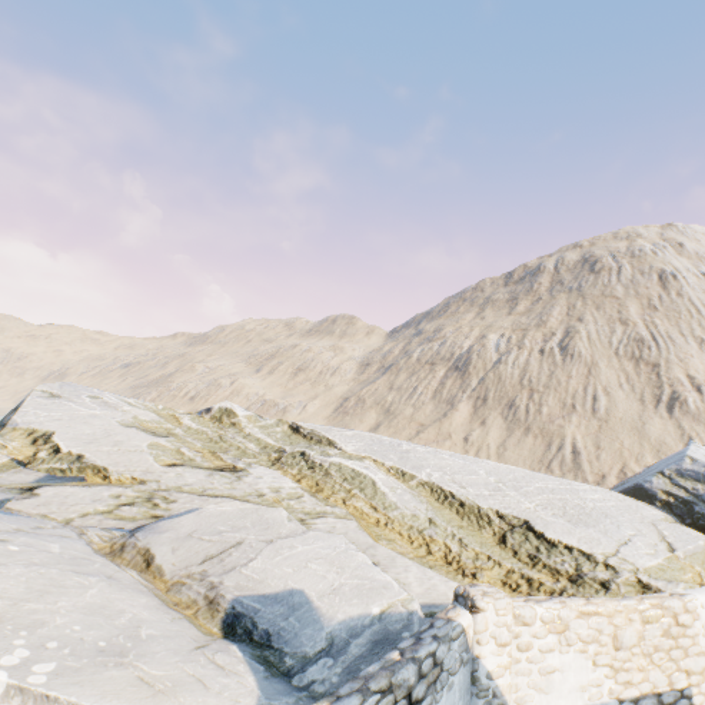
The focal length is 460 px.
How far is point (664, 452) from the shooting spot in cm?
3703

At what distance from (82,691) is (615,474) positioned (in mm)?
40851

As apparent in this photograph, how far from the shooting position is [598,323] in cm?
5807

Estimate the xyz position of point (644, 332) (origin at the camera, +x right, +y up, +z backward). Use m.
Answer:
(35.84, 2.37, -53.12)

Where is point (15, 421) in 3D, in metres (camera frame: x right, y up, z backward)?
(-8.81, -1.87, -12.88)

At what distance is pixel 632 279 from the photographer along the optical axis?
65.3 meters

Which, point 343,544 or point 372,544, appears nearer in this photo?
point 343,544

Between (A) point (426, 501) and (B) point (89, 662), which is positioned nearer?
(B) point (89, 662)

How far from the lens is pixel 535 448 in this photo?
1667 inches

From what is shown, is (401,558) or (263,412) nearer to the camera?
(401,558)

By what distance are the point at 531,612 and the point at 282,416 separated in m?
60.4

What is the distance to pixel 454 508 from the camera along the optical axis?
39.8ft

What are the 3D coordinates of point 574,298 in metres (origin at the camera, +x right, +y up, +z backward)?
(34.13, 8.18, -67.75)

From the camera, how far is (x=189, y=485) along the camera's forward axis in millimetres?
10913

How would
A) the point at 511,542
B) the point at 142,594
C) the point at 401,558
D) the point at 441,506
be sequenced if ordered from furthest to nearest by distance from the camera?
the point at 441,506
the point at 511,542
the point at 401,558
the point at 142,594

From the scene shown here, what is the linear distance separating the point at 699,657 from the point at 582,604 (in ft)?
9.33

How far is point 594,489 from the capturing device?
46.3 feet

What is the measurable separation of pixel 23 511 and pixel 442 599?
8138 mm

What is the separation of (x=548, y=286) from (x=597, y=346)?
25.3 metres

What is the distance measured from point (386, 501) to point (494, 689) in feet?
19.6

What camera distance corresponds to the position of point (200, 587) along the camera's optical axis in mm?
6405

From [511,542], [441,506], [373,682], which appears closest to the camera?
[373,682]

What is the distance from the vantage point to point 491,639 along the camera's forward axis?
6.20 meters
